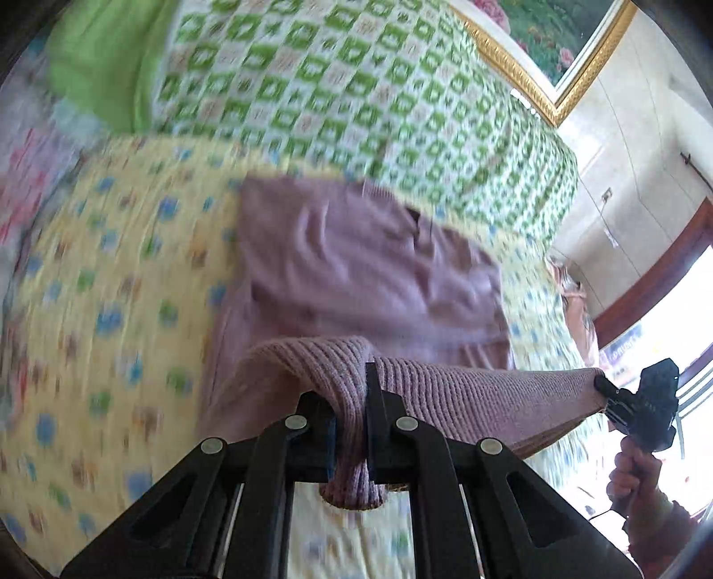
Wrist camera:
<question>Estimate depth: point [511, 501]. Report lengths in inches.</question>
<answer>1.7 in.</answer>
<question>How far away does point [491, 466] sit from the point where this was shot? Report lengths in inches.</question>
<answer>2.2 in.</answer>
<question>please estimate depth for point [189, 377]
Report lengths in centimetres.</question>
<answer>20.8 cm.</answer>
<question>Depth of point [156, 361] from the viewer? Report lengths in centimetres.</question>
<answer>19.8 cm.</answer>
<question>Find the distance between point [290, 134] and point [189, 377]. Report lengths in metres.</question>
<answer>0.402 m.</answer>
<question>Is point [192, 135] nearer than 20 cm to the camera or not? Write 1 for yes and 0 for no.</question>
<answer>0</answer>
